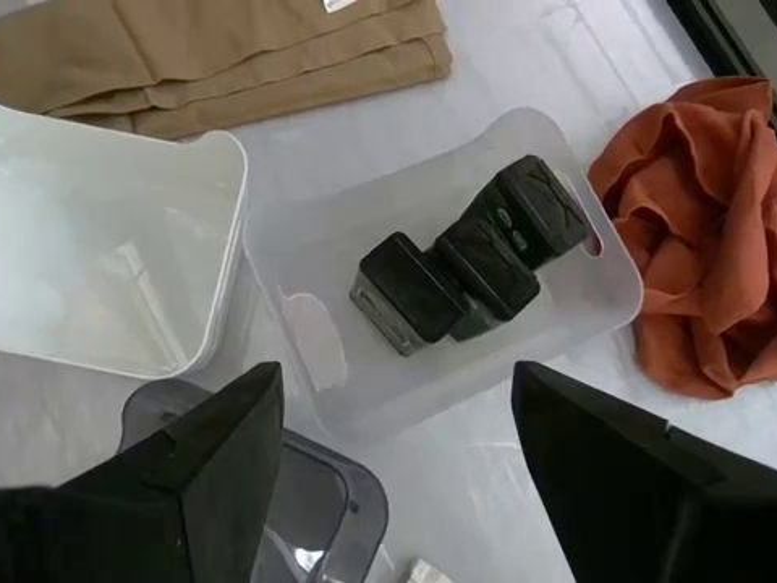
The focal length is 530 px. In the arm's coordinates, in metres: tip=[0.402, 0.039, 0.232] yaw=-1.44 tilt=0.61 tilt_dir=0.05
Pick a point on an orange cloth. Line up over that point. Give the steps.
Orange cloth: pixel (709, 227)
Spot straight below the gripper: (347, 415)
Gap right in the image: about 0.240 m
Gap up in the image: about 0.123 m
Image right, in the arm's axes = (cos(yaw), sin(yaw)) = (cos(-1.44), sin(-1.44)) = (0.130, -0.991)
Image up, in the arm's axes = (-sin(yaw), cos(yaw)) = (0.991, 0.130)
Move = gap right * image right + gap up * image up = 0.240 * (0.130, -0.991) + 0.123 * (0.991, 0.130) = (0.153, -0.222) m
Goal = tip + move = (0.402, 0.039) + (0.153, -0.222) = (0.555, -0.183) m
Length of the move = sqrt(0.153^2 + (-0.222)^2) = 0.270 m
Lined up before the move (within 0.02 m)? 0.270 >= 0.02, so no
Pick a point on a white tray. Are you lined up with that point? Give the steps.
White tray: pixel (39, 227)
Spot straight below the gripper: (347, 415)
Gap right in the image: about -0.204 m
Gap up in the image: about 0.119 m
Image right, in the arm's axes = (cos(yaw), sin(yaw)) = (cos(-1.44), sin(-1.44)) = (0.130, -0.991)
Image up, in the arm's axes = (-sin(yaw), cos(yaw)) = (0.991, 0.130)
Move = gap right * image right + gap up * image up = -0.204 * (0.130, -0.991) + 0.119 * (0.991, 0.130) = (0.091, 0.218) m
Goal = tip + move = (0.402, 0.039) + (0.091, 0.218) = (0.493, 0.257) m
Length of the move = sqrt(0.091^2 + 0.218^2) = 0.236 m
Lined up (within 0.02 m)? 0.236 >= 0.02, so no
